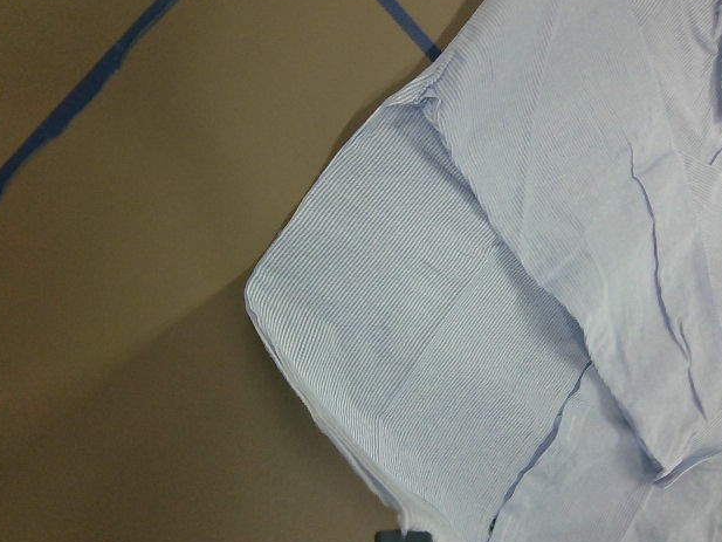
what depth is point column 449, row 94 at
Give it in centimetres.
Somewhere near 36.5 cm.
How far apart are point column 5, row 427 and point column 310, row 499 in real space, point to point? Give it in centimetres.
About 18.3 cm.
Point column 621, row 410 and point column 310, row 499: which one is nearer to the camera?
That would be point column 310, row 499.
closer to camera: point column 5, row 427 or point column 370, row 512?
The nearer one is point column 5, row 427.
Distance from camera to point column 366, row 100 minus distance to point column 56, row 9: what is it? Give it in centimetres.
It's 6.8 cm deeper.
